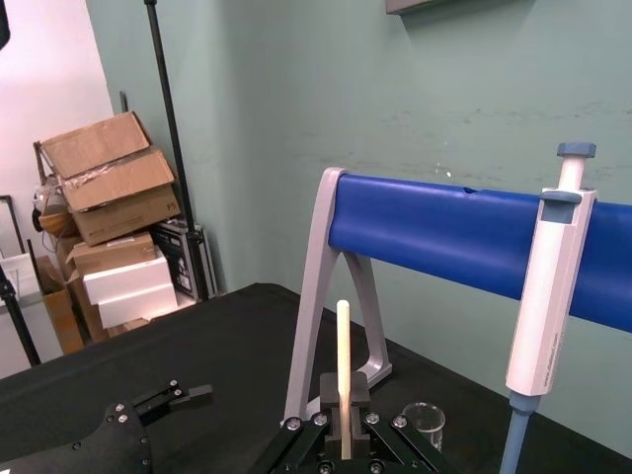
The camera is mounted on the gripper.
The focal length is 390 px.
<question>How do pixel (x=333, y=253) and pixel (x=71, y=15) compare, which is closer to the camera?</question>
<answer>Pixel (x=333, y=253).</answer>
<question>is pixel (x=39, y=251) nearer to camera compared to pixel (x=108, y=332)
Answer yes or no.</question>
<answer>No.</answer>
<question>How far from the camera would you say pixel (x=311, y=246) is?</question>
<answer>38 cm.</answer>
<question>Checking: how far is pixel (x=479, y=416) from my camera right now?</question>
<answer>43 cm.</answer>
